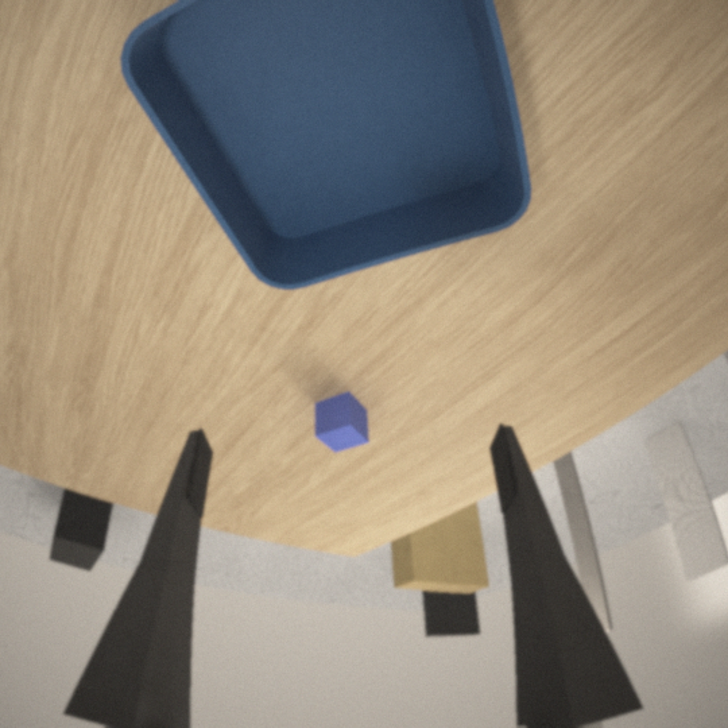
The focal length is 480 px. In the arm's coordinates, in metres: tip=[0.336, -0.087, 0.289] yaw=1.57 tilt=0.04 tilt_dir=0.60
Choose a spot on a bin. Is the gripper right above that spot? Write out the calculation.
Bin: at (336, 126)
Going straight down, the gripper lands at: (336, 102)
Gap right in the image ≈ 0.000 m
Gap up in the image ≈ -0.019 m
Image right, in the arm's axes = (cos(yaw), sin(yaw)) = (cos(1.57), sin(1.57)) = (0.001, 1.000)
Image up, in the arm's axes = (-sin(yaw), cos(yaw)) = (-1.000, 0.001)
Move = gap right × image right + gap up × image up = 0.000 × (0.001, 1.000) + (-0.019) × (-1.000, 0.001) = (0.019, 0.000) m
Target = tip + move = (0.336, -0.087) + (0.019, 0.000) = (0.355, -0.087) m
Length of the move = √(0.019² + 0.000²) = 0.019 m
Lined up (within 0.02 m)? 0.019 < 0.02, so yes
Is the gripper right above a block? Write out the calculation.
Block: at (341, 422)
Going straight down, the gripper lands at: (336, 102)
Gap right in the image ≈ -0.007 m
Gap up in the image ≈ -0.351 m
Image right, in the arm's axes = (cos(yaw), sin(yaw)) = (cos(1.57), sin(1.57)) = (0.001, 1.000)
Image up, in the arm's axes = (-sin(yaw), cos(yaw)) = (-1.000, 0.001)
Move = gap right × image right + gap up × image up = -0.007 × (0.001, 1.000) + (-0.351) × (-1.000, 0.001) = (0.351, -0.007) m
Target = tip + move = (0.336, -0.087) + (0.351, -0.007) = (0.687, -0.094) m
Length of the move = √(0.351² + (-0.007)²) = 0.351 m
Lined up (within 0.02 m)? 0.351 ≥ 0.02, so no
